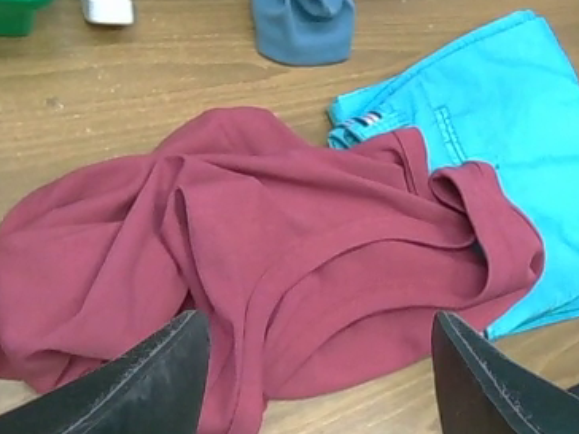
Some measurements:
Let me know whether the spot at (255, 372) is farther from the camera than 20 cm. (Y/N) Y
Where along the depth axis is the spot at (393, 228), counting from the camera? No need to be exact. about 45 cm
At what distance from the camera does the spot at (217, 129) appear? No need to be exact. about 45 cm
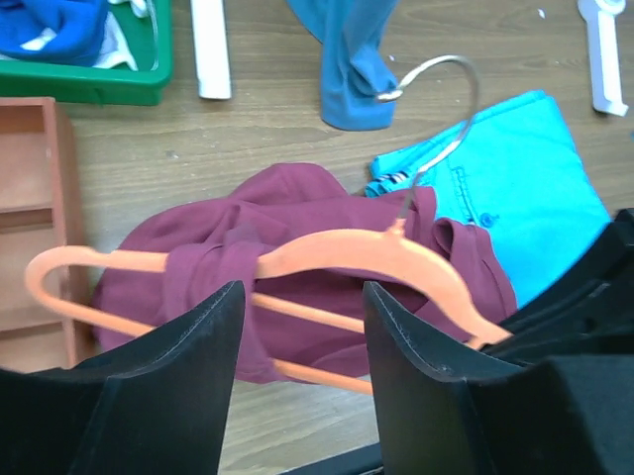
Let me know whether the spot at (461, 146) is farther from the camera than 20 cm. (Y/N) Y
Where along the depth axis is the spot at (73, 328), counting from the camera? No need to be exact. about 28 cm
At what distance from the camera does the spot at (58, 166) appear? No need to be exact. about 30 cm
